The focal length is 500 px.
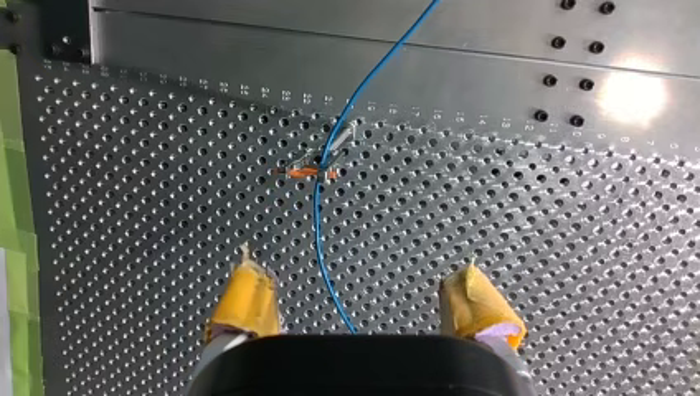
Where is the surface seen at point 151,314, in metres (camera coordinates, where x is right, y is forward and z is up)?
(-0.226, 0.561, -0.115)

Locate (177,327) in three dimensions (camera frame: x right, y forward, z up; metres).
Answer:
(-0.197, 0.562, -0.130)

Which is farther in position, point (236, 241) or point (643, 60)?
point (236, 241)

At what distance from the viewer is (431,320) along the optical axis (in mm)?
511

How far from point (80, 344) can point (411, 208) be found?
16.85 inches

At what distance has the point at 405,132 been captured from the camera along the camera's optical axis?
0.453 m

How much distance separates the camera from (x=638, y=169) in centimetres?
43.6

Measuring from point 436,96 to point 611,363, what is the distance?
0.318 metres

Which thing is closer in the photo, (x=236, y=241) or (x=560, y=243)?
(x=560, y=243)

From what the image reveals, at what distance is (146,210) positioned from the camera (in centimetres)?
51.9

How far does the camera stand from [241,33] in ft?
1.468

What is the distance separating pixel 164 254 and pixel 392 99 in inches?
11.54

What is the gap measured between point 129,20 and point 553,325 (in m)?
0.497

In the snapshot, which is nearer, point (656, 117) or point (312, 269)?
point (656, 117)

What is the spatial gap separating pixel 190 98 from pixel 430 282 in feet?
0.968

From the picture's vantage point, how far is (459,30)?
419mm

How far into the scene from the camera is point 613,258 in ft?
1.514

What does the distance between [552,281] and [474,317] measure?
401 mm

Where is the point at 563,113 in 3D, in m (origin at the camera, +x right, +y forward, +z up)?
(0.181, 0.427, 0.085)

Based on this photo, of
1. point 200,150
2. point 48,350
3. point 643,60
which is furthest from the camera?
point 48,350

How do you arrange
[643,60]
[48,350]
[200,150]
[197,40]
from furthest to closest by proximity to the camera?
[48,350] → [200,150] → [197,40] → [643,60]

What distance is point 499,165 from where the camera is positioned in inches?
17.72

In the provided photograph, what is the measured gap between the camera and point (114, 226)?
1.744 feet
